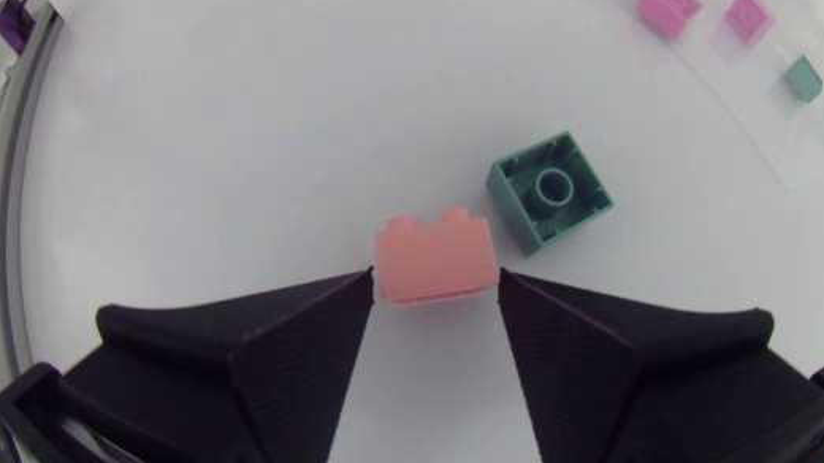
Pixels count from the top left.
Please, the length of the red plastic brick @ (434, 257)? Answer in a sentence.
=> I'd guess 32 mm.
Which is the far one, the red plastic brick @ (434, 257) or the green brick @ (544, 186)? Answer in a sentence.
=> The green brick is the more distant one.
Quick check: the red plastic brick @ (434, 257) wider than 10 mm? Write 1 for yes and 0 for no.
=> 1
